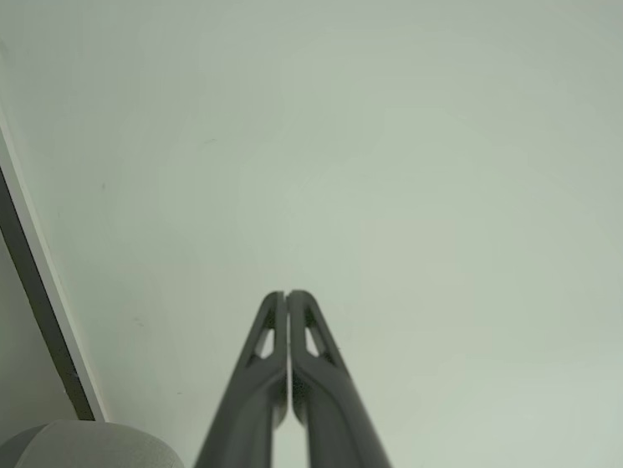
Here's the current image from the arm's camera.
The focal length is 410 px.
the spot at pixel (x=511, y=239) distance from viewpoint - 70.4 centimetres
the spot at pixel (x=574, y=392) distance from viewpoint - 88.1 centimetres
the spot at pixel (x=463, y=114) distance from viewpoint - 60.8 centimetres
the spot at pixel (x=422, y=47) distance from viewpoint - 56.7 centimetres
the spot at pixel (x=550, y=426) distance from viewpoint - 93.0 centimetres
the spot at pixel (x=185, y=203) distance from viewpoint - 64.7 centimetres
